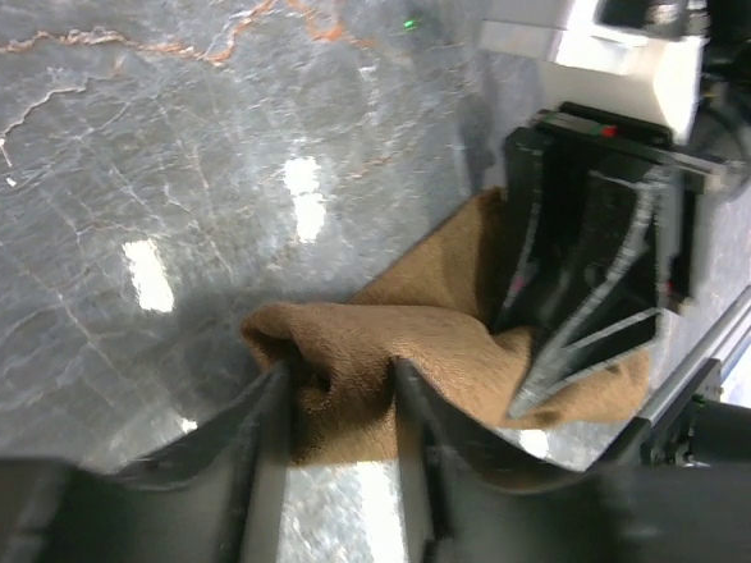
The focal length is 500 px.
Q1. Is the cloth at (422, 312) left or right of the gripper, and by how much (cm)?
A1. 3.2cm right

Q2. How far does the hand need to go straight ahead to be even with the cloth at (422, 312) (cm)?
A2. 4.7cm

